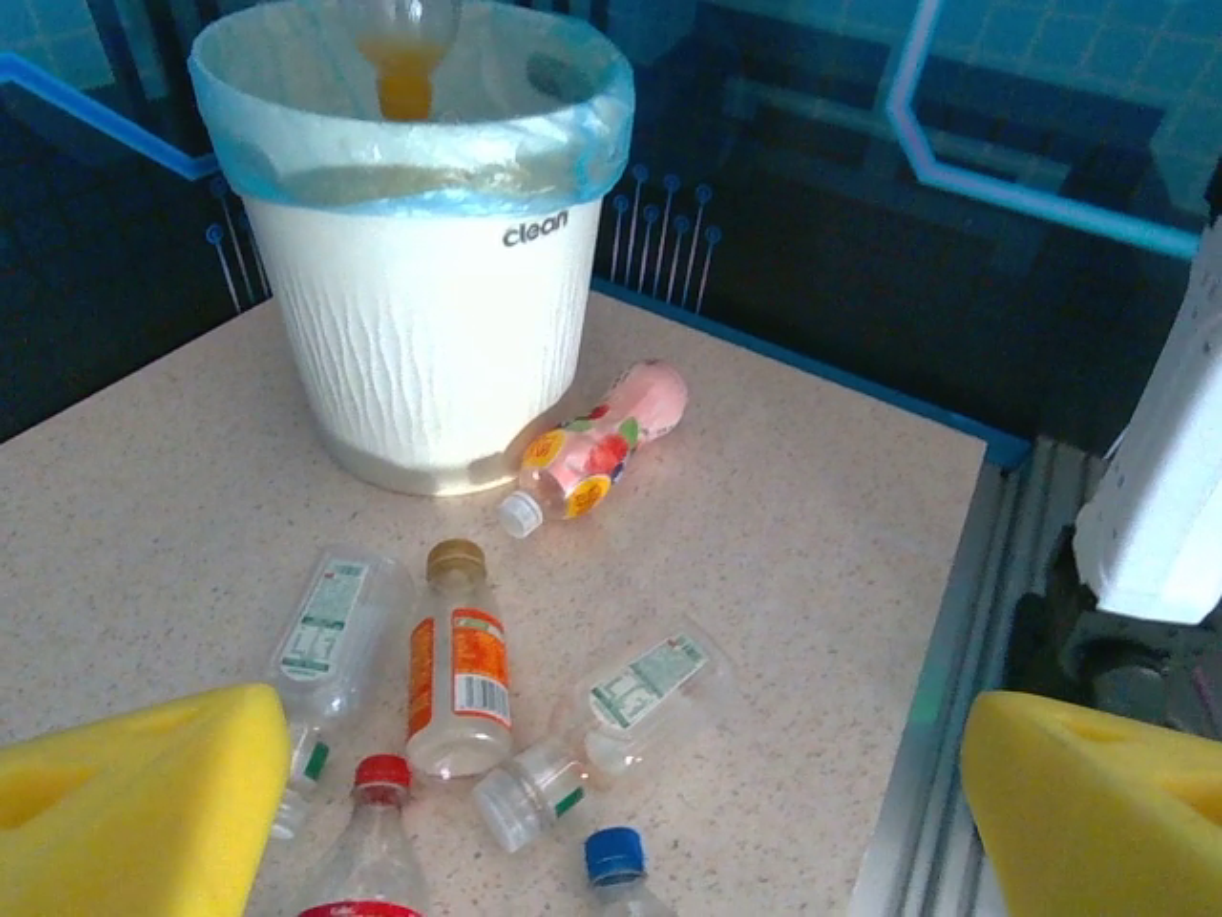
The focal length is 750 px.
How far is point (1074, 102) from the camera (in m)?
0.56
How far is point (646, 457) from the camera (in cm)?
64.8
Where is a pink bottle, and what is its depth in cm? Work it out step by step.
Location: (575, 463)
Endpoints: (570, 422), (615, 482)
Apparent size = √((615 − 570)² + (482 − 422)²) = 75 px
True size ≈ 5.7 cm
Distance from the camera = focal length × true size / apparent size = 750 × 5.7 / 75 = 57.0 cm
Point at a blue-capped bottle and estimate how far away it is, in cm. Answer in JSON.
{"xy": [613, 849], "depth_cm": 37.7}
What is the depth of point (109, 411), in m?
0.63
